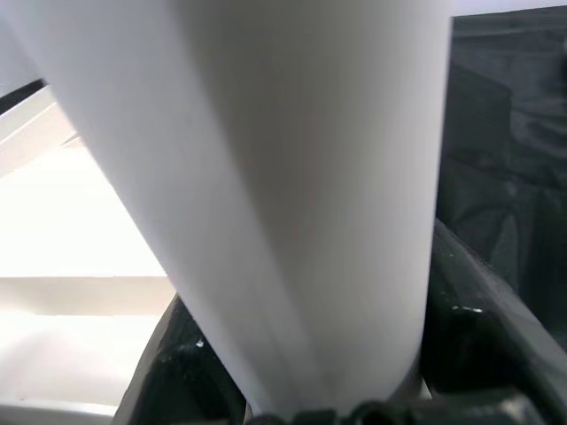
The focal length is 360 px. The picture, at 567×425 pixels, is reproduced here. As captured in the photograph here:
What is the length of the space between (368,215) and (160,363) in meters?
0.041

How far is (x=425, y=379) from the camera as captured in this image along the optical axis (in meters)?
0.066

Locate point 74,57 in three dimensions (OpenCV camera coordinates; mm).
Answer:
(-24, -18, 42)

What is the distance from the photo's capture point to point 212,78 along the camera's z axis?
4.1 cm

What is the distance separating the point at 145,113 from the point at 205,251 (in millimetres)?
22

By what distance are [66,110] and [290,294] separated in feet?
0.137

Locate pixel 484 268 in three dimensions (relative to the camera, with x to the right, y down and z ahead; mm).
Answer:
(36, 11, 63)

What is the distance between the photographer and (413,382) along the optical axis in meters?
0.066

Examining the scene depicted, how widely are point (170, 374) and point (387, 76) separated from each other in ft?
0.180

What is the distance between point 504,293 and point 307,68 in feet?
0.158

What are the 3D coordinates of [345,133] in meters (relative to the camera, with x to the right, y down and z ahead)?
(0.008, -0.010, 0.046)

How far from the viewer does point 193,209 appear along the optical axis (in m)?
0.051

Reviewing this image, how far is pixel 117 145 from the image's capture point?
0.048 m

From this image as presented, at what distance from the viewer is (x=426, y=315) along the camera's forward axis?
0.060 m

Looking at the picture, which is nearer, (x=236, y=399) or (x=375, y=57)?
(x=375, y=57)

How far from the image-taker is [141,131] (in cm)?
4.5

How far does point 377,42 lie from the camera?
0.043 metres

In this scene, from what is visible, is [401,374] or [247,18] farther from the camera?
[401,374]

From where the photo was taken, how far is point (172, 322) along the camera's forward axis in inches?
2.49

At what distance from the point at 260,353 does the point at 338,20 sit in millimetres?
49
